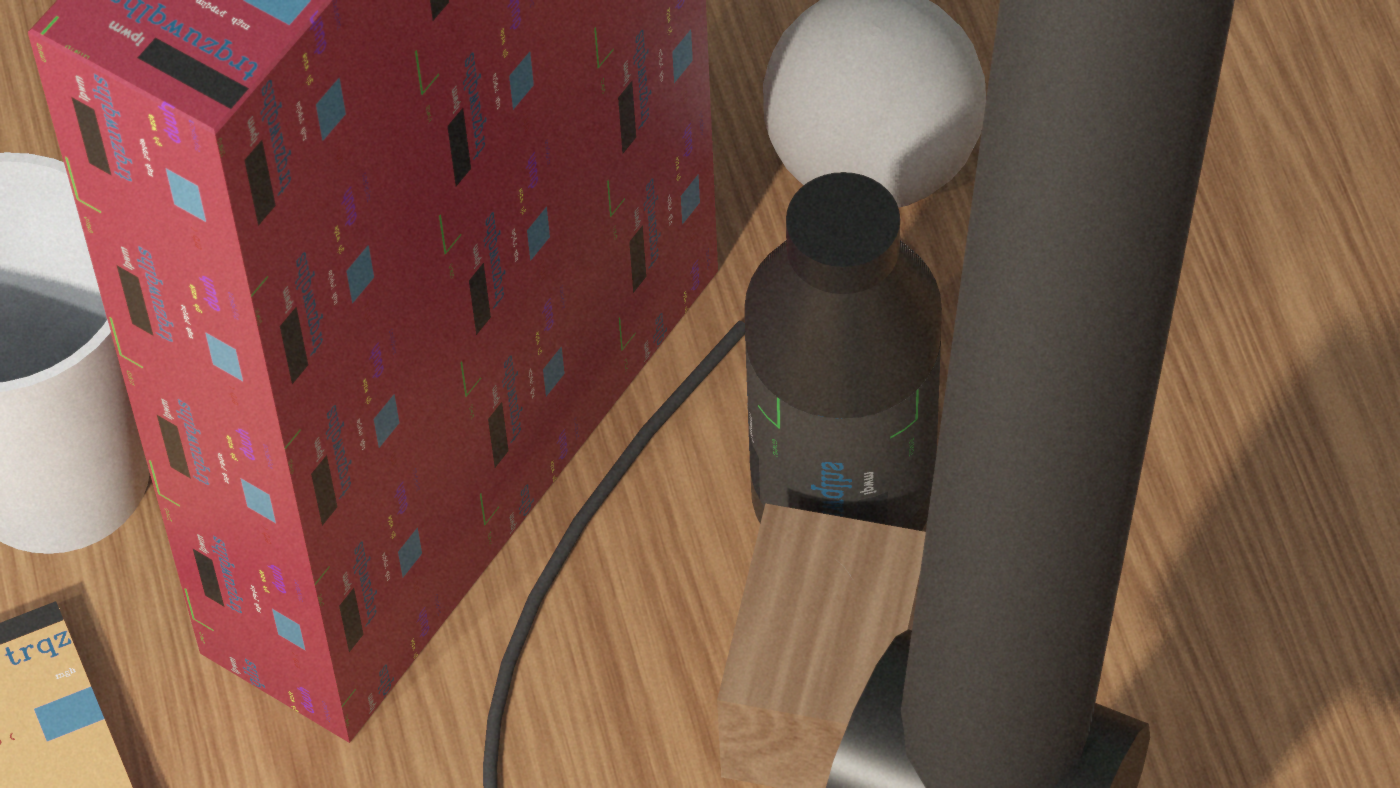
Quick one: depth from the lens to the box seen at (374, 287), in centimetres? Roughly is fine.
roughly 103 cm

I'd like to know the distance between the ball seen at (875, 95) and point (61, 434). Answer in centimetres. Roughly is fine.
roughly 26 cm

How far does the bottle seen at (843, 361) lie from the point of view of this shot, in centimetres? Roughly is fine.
roughly 111 cm

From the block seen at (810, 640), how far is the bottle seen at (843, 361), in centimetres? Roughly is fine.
roughly 8 cm

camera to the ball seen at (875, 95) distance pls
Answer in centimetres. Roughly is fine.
roughly 121 cm

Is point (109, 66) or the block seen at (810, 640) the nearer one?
point (109, 66)

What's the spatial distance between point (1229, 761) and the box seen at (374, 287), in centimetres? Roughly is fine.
roughly 29 cm

